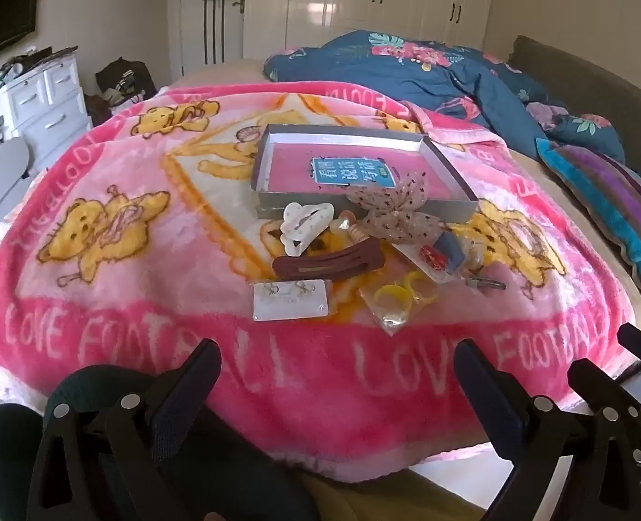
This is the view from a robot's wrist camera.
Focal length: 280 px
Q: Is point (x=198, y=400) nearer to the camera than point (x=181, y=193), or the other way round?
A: Point (x=198, y=400)
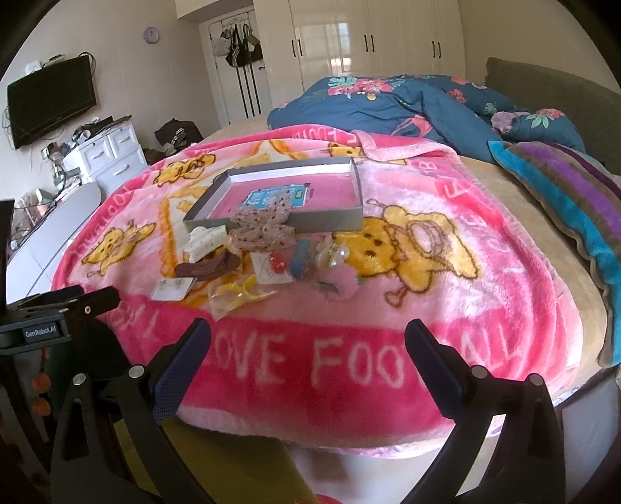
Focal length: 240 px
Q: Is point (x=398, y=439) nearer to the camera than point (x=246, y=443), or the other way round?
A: Point (x=398, y=439)
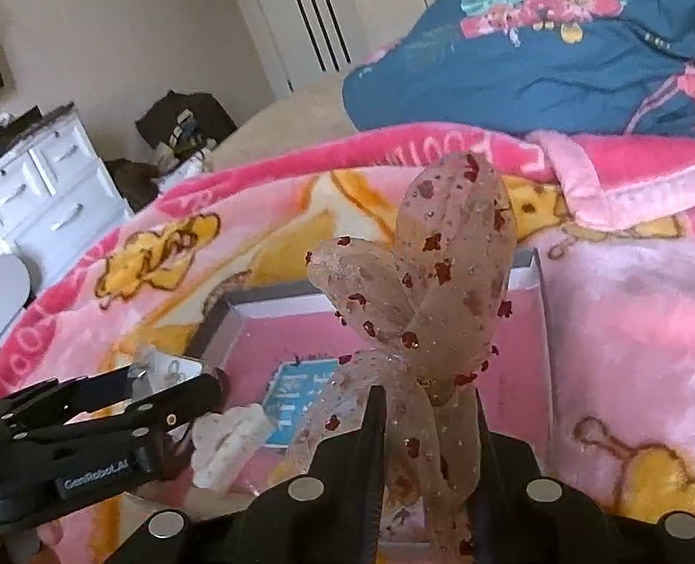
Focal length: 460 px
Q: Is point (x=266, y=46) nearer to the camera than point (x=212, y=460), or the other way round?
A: Point (x=212, y=460)
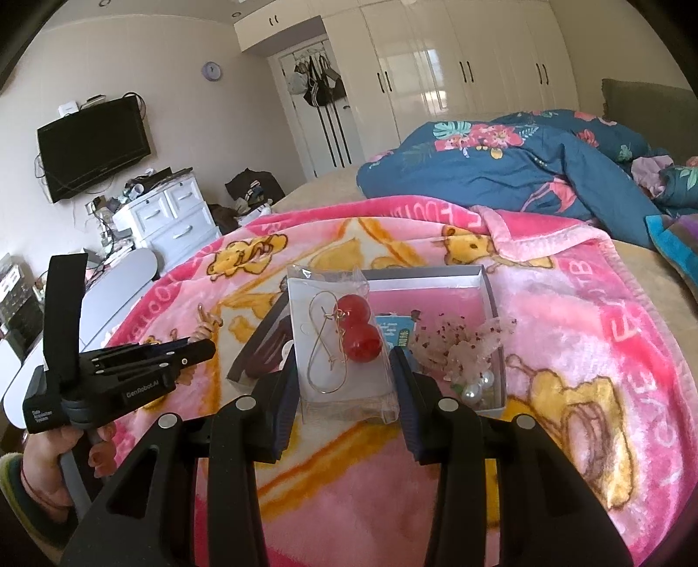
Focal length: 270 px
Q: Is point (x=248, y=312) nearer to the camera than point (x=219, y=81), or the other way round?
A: Point (x=248, y=312)
